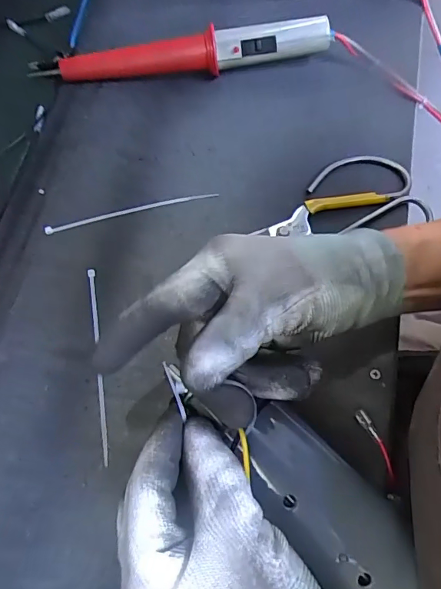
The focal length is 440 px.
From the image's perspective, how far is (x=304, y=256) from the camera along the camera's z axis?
0.22m

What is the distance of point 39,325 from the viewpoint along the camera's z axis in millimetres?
342

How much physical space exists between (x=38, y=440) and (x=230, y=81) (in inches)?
14.34

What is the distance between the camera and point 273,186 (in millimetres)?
390

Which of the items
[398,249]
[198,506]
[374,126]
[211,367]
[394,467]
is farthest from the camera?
[374,126]

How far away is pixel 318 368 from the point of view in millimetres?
230

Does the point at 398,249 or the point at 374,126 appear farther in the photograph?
the point at 374,126

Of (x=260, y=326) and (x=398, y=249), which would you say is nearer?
(x=260, y=326)

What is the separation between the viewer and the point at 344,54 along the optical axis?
0.42 meters

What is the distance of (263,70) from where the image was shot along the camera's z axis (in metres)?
0.43

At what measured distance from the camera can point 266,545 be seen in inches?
7.08

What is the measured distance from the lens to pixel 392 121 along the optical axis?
0.41m

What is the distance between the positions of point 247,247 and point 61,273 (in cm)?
19.4

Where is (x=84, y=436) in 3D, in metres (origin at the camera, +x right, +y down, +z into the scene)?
(-0.098, 0.102, 0.314)

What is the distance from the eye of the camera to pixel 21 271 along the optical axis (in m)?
0.36

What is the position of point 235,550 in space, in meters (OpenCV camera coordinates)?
(0.006, 0.103, 0.177)

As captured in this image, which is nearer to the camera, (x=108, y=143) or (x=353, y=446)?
(x=353, y=446)

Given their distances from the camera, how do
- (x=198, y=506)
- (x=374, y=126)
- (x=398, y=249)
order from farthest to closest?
(x=374, y=126) > (x=398, y=249) > (x=198, y=506)

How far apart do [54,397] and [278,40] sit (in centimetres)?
36.7

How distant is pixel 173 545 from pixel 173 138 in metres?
0.34

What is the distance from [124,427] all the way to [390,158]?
1.056ft

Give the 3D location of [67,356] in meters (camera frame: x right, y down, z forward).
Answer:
(-0.117, 0.047, 0.334)

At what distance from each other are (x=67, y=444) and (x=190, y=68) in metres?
0.35
